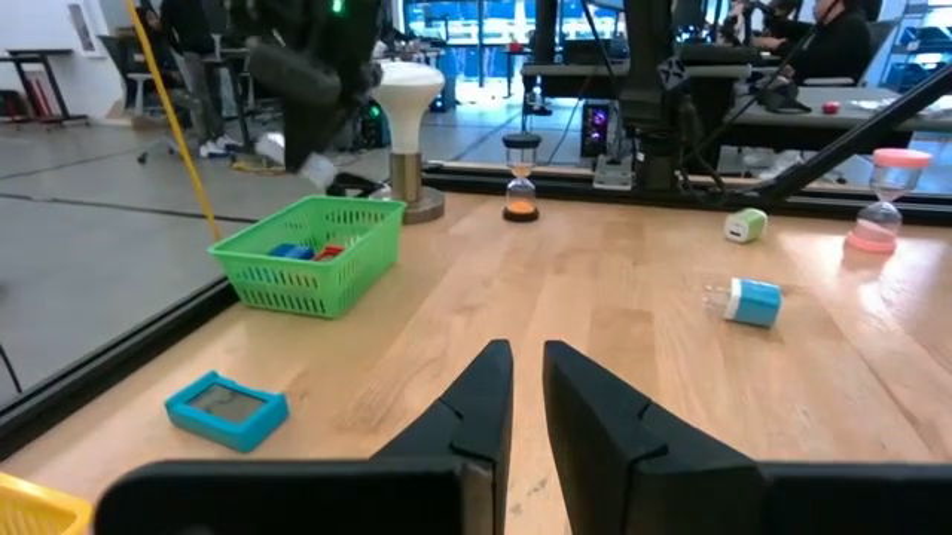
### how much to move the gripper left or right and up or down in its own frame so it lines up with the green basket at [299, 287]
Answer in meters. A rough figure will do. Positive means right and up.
(-0.15, -0.08)

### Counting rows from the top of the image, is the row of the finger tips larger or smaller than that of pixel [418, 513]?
smaller

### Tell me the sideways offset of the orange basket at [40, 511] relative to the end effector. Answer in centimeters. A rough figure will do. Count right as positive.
-17

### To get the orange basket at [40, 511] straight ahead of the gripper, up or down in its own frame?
down

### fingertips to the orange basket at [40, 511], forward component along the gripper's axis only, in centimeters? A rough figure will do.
3

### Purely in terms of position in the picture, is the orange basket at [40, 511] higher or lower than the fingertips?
lower

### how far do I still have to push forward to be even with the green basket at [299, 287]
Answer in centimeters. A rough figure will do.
25

